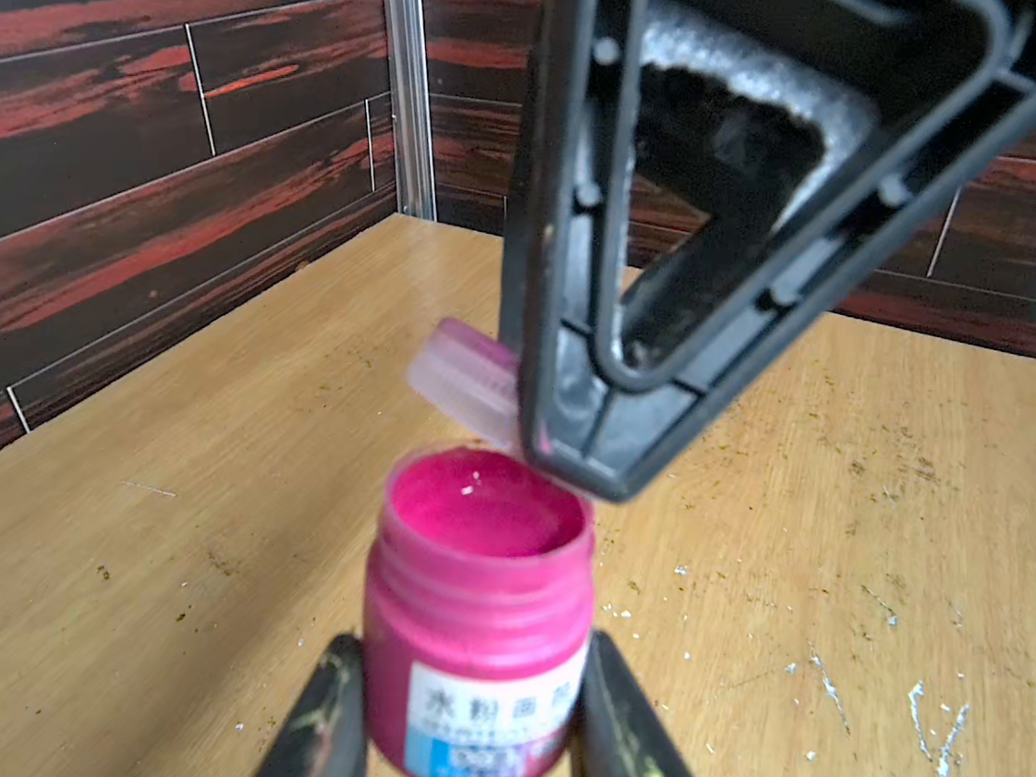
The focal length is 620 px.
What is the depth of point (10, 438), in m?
0.502
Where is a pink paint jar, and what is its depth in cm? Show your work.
Location: (476, 594)
Edge pixels: (364, 609), (589, 635)
Size in pixels = √((589 - 364)² + (635 - 609)²) = 226 px
Physical size ≈ 2.8 cm
Distance = focal length · physical size / size in pixels = 620 · 2.8 / 226 = 7.7 cm
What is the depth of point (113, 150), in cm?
51.0
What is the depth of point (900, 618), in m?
0.342
